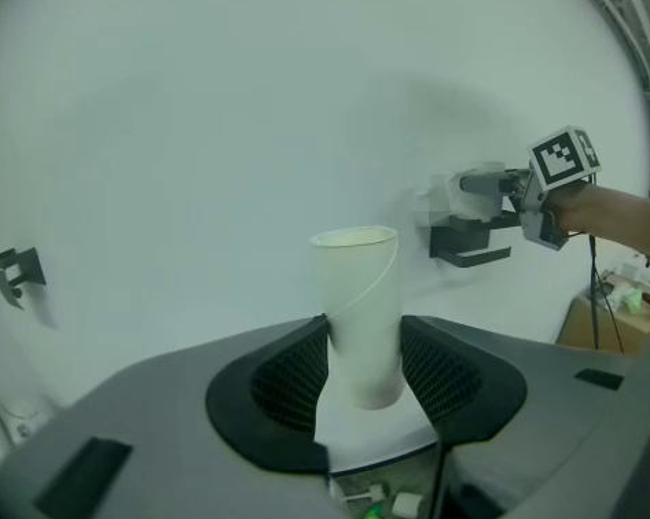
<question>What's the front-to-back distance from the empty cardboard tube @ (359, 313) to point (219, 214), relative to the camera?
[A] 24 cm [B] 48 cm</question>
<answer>A</answer>
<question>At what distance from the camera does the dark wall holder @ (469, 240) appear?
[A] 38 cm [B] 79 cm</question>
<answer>A</answer>
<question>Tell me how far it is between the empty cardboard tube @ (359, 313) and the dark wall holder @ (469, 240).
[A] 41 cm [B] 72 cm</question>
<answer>A</answer>
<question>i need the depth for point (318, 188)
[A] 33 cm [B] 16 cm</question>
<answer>A</answer>
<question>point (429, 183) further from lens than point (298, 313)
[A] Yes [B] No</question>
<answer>B</answer>
